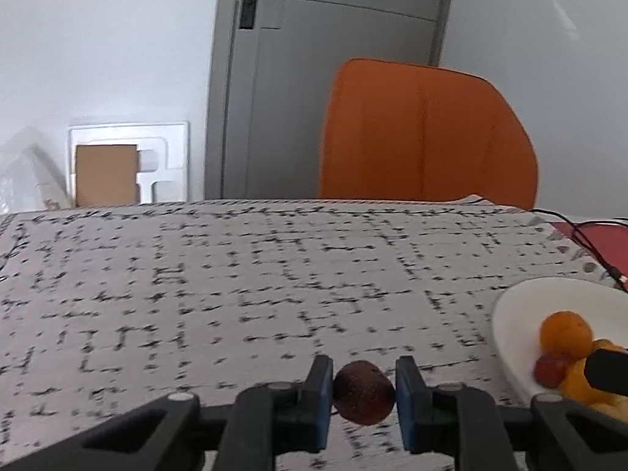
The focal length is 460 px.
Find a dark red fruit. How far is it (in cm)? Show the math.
Location: (363, 390)
Edges: (339, 371), (386, 417)
Size in the image = sqrt((386 - 339)^2 + (417 - 371)^2) = 66 px
Physical size ≈ 2.1 cm
Depth = focal length * physical size / size in the image = 460 * 2.1 / 66 = 14.6 cm
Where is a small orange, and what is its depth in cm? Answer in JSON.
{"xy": [562, 332], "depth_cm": 30.8}
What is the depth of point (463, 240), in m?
0.485
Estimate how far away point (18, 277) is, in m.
0.301
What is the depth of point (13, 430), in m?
0.183
